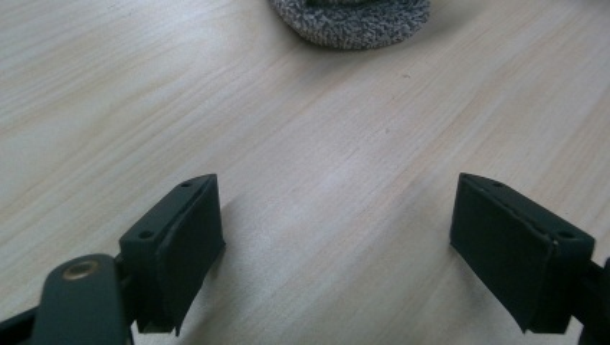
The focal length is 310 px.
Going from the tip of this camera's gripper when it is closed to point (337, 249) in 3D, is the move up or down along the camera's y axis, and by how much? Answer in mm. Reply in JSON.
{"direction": "down", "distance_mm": 18}

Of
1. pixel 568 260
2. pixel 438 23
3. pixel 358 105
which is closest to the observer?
pixel 568 260

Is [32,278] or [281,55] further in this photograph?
[281,55]

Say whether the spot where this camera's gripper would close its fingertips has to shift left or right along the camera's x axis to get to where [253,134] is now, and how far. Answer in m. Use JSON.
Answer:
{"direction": "left", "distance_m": 0.030}

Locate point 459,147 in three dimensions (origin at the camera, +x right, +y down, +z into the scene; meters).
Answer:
(0.062, -0.010, 0.125)

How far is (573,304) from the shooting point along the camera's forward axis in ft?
0.202

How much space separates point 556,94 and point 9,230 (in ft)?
0.732

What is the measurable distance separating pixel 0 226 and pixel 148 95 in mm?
69

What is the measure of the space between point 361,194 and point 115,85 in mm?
114

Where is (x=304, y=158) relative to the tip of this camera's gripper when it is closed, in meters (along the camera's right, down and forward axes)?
(-0.010, -0.013, 0.006)

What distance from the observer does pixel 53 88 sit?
0.434 feet

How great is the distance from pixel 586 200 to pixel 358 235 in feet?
0.290

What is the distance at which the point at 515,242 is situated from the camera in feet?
0.224

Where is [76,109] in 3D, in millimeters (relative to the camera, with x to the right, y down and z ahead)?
(-94, -26, 128)

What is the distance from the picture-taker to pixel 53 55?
0.462 ft

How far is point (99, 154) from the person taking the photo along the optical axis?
0.391 ft

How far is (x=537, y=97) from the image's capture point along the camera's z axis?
0.138 m

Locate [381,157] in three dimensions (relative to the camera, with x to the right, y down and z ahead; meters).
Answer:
(0.030, -0.006, 0.121)

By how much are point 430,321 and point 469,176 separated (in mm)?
46

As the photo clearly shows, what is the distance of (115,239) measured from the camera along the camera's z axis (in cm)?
10.5

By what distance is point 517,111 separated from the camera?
134 mm

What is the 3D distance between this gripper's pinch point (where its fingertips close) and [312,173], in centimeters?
1.1

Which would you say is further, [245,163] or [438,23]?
[438,23]

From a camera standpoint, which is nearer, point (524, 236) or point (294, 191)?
point (524, 236)

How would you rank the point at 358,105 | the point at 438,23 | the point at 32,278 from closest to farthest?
the point at 32,278
the point at 358,105
the point at 438,23

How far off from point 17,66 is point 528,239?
19.7cm

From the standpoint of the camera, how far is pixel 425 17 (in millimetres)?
143
